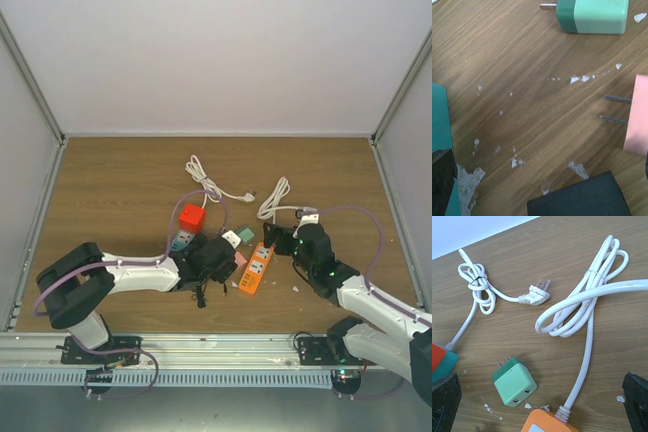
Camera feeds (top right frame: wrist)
side offset from the fingertips to the teal block located at (436, 110) (m; use signs: + is right): -0.084
forward gap from the jaw tips along the gripper's pointing direction to the teal block located at (436, 110) (m): 0.065
